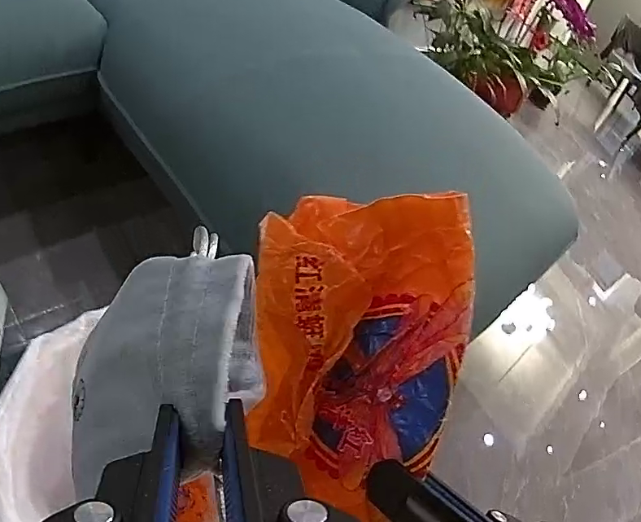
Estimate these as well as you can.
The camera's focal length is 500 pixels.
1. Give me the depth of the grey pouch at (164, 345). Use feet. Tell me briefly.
0.4 feet or so.
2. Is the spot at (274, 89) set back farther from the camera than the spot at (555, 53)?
no
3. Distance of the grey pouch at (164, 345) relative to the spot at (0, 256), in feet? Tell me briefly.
Best guess: 2.9 feet.
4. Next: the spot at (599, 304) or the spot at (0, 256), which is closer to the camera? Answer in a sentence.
The spot at (0, 256) is closer.
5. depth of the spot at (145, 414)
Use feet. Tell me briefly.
Around 0.4 feet.
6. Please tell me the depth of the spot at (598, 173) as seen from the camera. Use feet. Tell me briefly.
8.7 feet.
